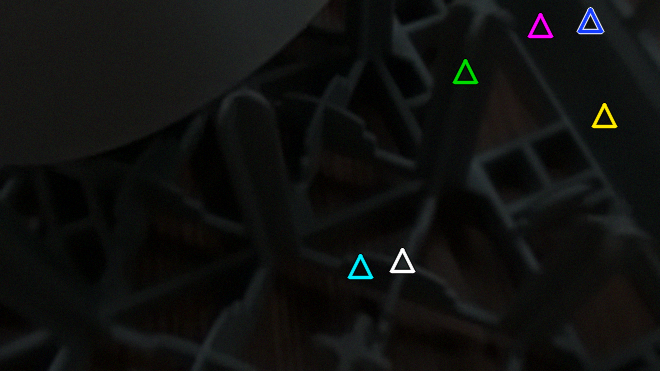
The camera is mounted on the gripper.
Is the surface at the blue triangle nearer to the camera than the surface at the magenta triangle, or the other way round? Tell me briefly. The surface at the blue triangle is closer.
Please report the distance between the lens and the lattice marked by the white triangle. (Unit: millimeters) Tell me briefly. Roughly 204 millimeters from the viewpoint.
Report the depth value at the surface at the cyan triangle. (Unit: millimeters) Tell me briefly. 207 millimeters, roughly.
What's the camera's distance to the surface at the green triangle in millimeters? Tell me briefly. That's 170 millimeters.
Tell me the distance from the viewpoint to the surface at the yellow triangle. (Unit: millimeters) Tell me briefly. Close to 195 millimeters.
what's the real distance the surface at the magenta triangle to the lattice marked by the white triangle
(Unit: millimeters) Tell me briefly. About 84 millimeters.
